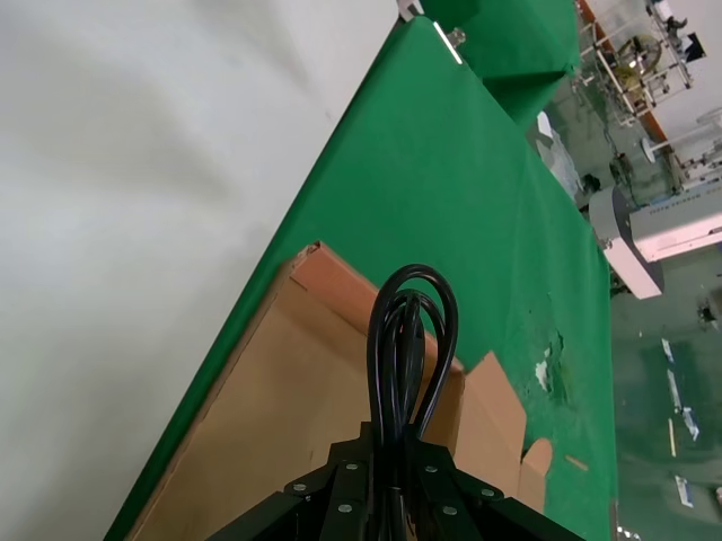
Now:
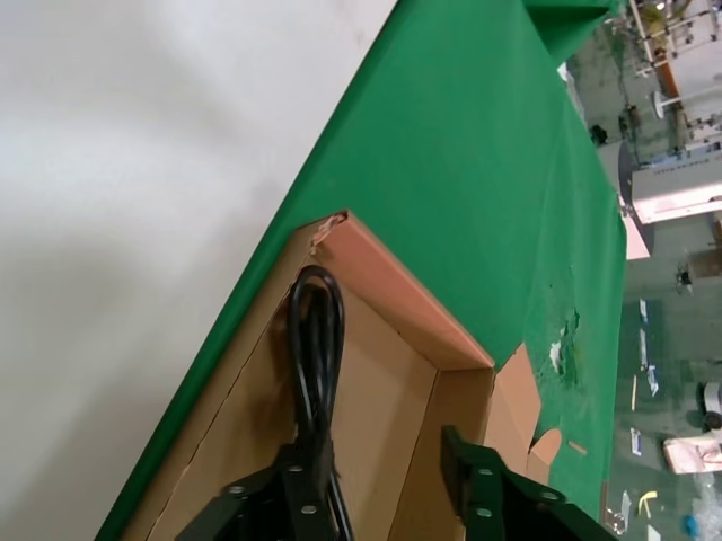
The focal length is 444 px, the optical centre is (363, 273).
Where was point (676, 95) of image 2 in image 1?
[664, 139]
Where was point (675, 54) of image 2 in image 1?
[654, 104]
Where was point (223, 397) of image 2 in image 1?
[225, 377]
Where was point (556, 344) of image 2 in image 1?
[541, 364]
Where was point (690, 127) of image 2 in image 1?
[685, 168]
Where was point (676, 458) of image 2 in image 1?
out of view
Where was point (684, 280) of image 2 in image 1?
[706, 316]
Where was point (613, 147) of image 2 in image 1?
[606, 192]
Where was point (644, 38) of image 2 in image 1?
[622, 93]
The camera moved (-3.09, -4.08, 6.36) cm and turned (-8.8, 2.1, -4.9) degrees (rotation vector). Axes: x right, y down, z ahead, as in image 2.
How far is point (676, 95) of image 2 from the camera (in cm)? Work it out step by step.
Same point in image 1: (664, 139)
Lens distortion: small
With the camera's turn undone = (664, 139) rotated by (8.8, -2.1, 4.9) degrees = (670, 92)
Disparity in x = 670 - 676 = -6 px, too small to triangulate
Estimated depth ~ 526.7 cm
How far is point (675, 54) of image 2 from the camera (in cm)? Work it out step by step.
Same point in image 1: (654, 104)
Lens distortion: small
With the camera's turn undone = (654, 104) rotated by (8.8, -2.1, 4.9) degrees = (667, 53)
Disparity in x = 667 - 675 = -8 px, too small to triangulate
Estimated depth ~ 497.2 cm
